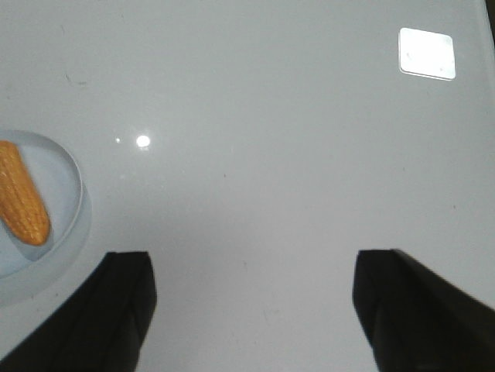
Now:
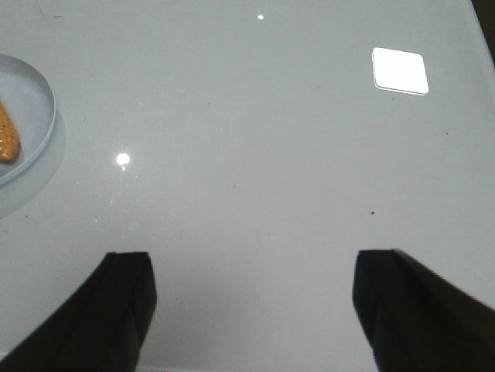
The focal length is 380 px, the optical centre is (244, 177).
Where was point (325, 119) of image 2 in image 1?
[331, 192]
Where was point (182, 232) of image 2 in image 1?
[194, 312]
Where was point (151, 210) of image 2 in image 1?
[166, 289]
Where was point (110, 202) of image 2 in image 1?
hidden
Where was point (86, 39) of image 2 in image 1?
[109, 107]
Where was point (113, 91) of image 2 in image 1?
[133, 164]
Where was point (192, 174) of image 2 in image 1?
[205, 252]
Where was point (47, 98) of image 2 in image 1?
[74, 172]
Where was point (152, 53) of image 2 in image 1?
[170, 121]
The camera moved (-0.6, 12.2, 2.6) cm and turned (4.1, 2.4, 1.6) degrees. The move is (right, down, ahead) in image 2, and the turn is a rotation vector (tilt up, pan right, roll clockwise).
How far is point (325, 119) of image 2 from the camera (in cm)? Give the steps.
In image 1: (331, 192)
Lens distortion: small
With the camera's turn undone = (331, 192) rotated by (-4.1, -2.4, -1.6) degrees = (316, 217)
Parallax in y = 217 - 119 = 98 px
Pixels from centre = 217 - 177 = 40 px
Depth = (focal length * move down - pixels from centre * move ahead) / parallax = (380 * 12.2 - 40 * 2.6) / 98 = (4636 - 104) / 98 = 4532 / 98 = 46.2 cm
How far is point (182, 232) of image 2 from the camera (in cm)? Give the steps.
In image 1: (194, 312)
Lens distortion: small
With the camera's turn undone = (194, 312) rotated by (-4.1, -2.4, -1.6) degrees = (180, 346)
Parallax in y = 346 - 232 = 114 px
Pixels from centre = 346 - 177 = 169 px
Depth = (focal length * move down - pixels from centre * move ahead) / parallax = (380 * 12.2 - 169 * 2.6) / 114 = (4636 - 439.4) / 114 = 4196.6 / 114 = 36.8 cm
